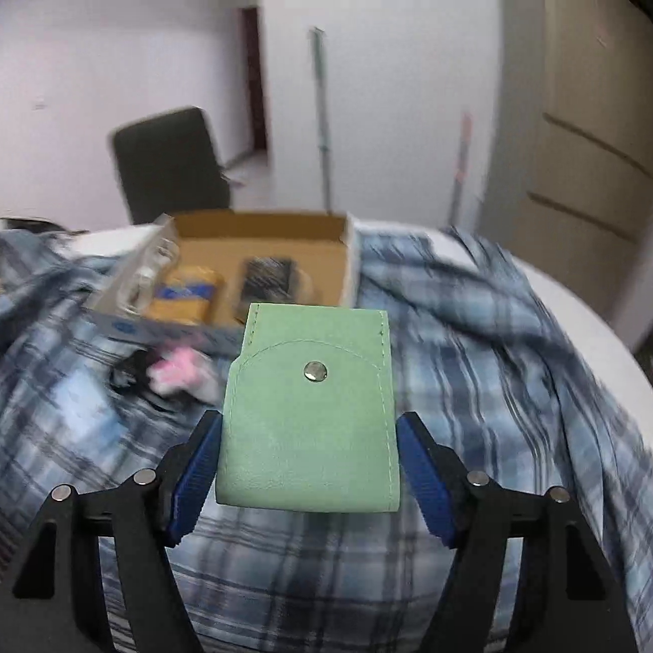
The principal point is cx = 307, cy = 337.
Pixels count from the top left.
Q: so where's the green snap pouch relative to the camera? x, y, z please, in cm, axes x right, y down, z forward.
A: (0.0, 3.0, 12.0)
